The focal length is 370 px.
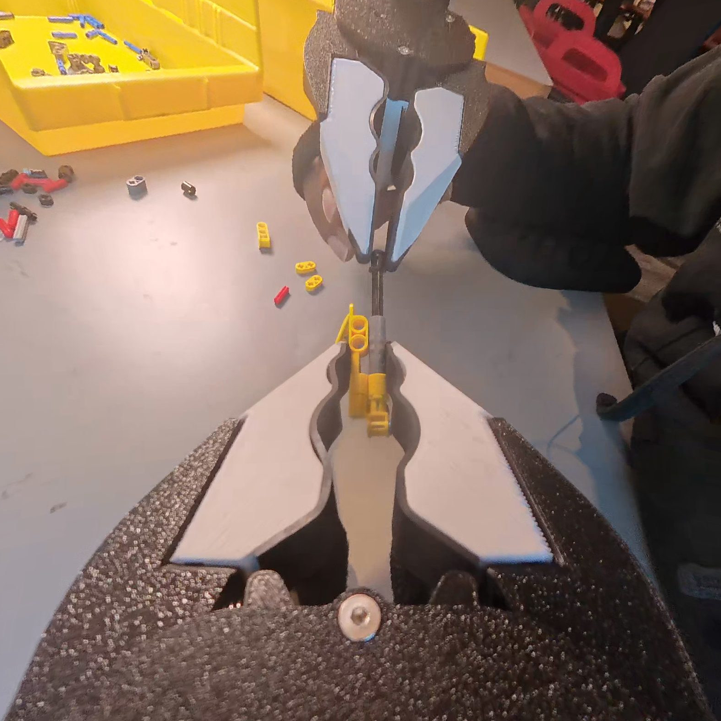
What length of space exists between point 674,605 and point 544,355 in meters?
0.17

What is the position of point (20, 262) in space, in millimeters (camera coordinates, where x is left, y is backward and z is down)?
(201, -230, -57)

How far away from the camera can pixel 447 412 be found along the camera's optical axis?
96 millimetres

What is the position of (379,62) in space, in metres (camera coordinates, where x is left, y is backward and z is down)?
(-0.010, -0.190, -0.144)

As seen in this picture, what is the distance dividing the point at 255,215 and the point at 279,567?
0.983 feet

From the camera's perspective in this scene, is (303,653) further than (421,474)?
No

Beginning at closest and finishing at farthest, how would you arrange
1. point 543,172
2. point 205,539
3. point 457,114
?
point 205,539 < point 457,114 < point 543,172

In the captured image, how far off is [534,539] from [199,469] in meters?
0.07

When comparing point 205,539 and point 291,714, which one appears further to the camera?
point 205,539

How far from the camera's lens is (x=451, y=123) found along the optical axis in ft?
0.59

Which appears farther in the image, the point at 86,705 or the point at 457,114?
the point at 457,114

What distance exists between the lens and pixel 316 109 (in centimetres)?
16.8

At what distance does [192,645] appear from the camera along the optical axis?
47mm

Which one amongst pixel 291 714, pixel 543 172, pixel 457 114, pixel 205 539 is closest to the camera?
pixel 291 714

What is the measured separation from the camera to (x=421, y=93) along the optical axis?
0.18 metres

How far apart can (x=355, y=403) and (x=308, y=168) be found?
0.14 metres

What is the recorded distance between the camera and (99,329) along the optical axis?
0.696ft

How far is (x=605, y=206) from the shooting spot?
1.100 feet

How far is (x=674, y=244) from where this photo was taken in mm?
317

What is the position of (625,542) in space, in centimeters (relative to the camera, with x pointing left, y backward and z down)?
(-15.1, -19.9, 10.4)

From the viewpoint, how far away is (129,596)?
0.186 feet

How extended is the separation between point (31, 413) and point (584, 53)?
1.15 m

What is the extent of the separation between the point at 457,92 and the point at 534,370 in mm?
181
